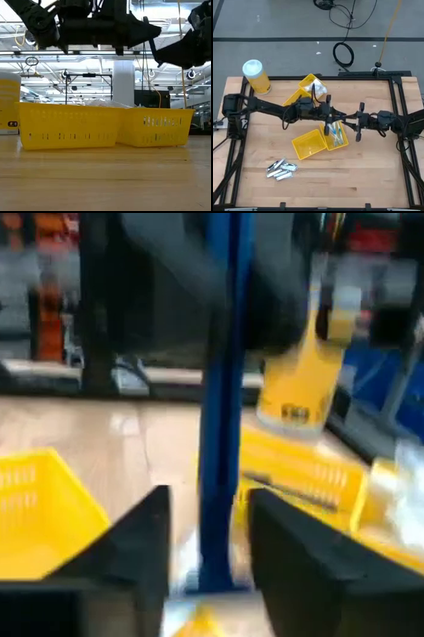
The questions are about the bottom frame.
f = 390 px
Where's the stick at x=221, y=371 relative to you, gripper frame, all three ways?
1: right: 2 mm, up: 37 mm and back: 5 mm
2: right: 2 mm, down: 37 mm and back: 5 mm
1: right: 2 mm, up: 37 mm and back: 5 mm
